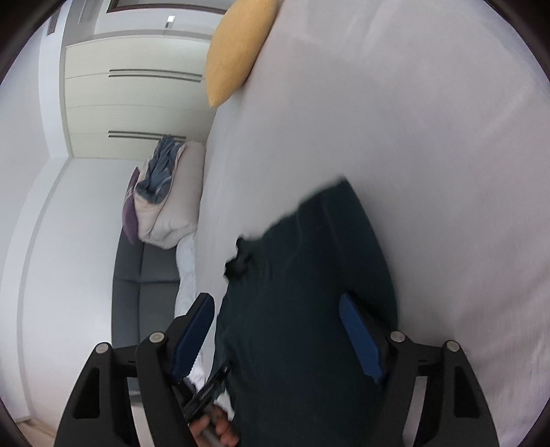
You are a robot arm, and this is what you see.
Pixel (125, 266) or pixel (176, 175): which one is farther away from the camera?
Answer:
pixel (125, 266)
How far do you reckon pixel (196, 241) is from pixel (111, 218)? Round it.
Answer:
approximately 1.3m
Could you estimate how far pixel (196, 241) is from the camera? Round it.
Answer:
approximately 1.1m
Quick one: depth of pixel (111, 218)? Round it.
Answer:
approximately 1.7m
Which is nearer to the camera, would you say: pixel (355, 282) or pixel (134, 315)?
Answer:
pixel (355, 282)
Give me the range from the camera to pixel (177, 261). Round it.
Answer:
approximately 1.4m
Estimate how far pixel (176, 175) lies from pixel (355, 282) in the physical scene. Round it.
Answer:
approximately 1.3m
